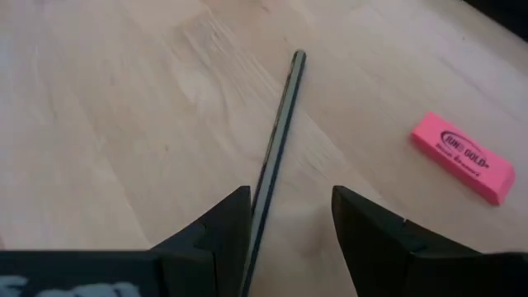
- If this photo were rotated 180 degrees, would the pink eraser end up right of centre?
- no
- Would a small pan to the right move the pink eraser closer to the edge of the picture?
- no
